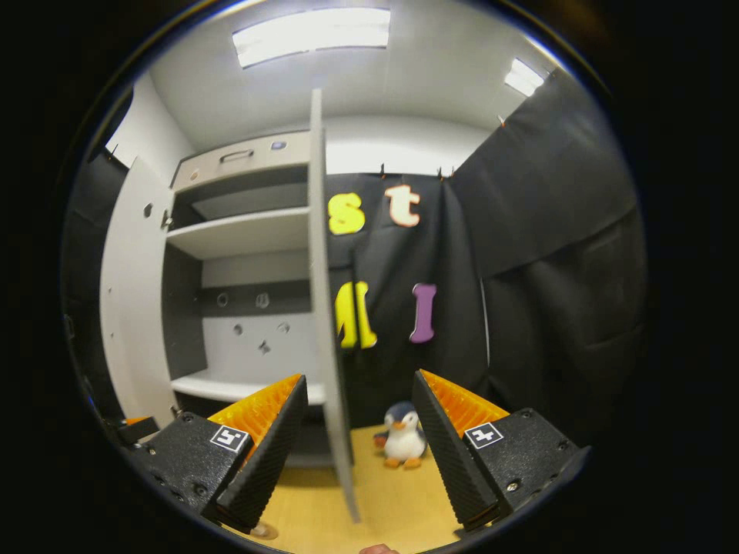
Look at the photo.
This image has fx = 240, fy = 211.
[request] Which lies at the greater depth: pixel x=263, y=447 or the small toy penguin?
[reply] the small toy penguin
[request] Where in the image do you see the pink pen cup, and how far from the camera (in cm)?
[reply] not in view
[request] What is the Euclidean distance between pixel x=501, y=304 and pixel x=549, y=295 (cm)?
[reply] 27.3cm
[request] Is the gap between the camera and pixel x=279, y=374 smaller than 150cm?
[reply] yes
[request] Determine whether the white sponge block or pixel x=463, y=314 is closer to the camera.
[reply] not in this picture
